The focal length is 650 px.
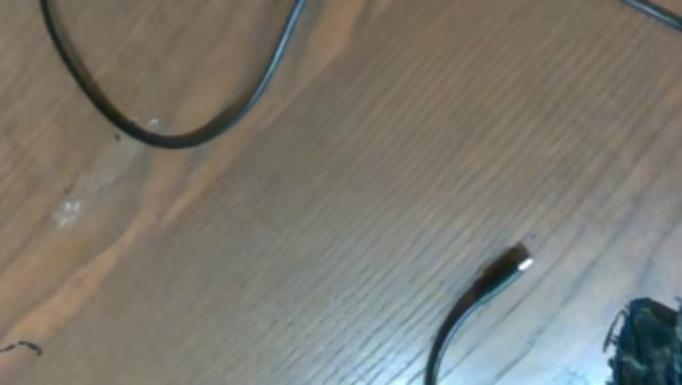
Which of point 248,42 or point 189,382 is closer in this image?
point 248,42

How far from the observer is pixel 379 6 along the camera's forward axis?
30.8 centimetres

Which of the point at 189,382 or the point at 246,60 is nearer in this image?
the point at 246,60

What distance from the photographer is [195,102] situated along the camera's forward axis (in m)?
0.33

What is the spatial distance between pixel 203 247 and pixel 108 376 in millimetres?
92

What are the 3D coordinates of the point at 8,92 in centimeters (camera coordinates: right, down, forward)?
(-18.4, -5.5, 33.8)

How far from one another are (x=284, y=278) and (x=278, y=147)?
67mm

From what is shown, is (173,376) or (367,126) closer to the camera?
(367,126)

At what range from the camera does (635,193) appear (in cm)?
30.6

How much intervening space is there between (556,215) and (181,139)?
18.7cm

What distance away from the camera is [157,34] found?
32.3cm

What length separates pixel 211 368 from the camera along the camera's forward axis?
342 millimetres

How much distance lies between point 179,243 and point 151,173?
0.04 metres

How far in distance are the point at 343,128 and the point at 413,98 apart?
3.6cm

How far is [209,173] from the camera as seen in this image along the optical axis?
1.080ft

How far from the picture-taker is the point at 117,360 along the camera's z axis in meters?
0.35

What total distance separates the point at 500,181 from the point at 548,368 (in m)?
0.09

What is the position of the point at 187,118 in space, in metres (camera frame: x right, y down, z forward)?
(-0.080, -0.039, 0.327)

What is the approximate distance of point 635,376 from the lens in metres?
0.10

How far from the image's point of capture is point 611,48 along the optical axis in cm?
29.9

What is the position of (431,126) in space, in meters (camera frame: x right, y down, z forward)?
(0.042, -0.032, 0.313)
